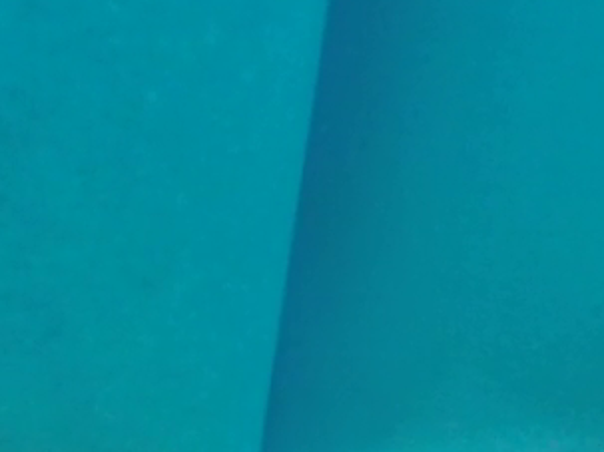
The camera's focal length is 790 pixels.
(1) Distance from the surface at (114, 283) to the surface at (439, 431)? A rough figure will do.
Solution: Just about 4 cm.
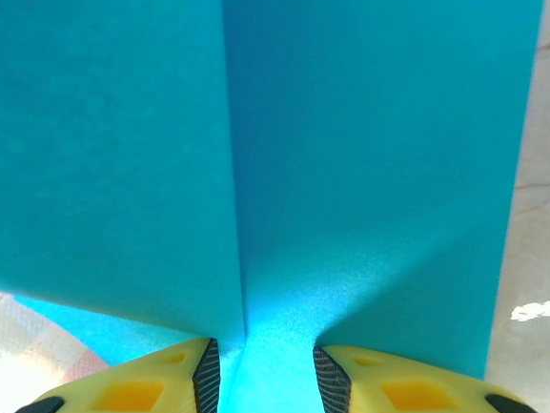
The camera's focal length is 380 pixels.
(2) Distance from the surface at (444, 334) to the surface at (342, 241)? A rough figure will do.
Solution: Just about 3 cm.
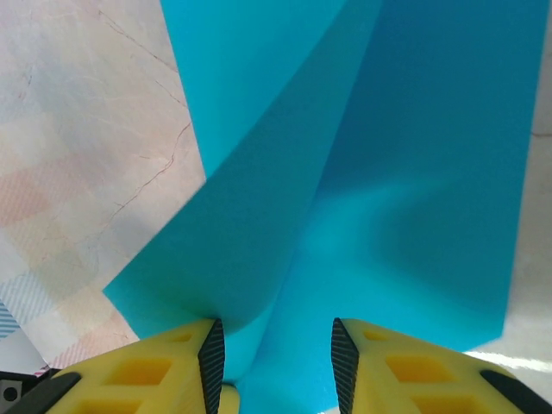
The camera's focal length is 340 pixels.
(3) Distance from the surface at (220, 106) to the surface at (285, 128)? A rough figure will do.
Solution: Just about 3 cm.
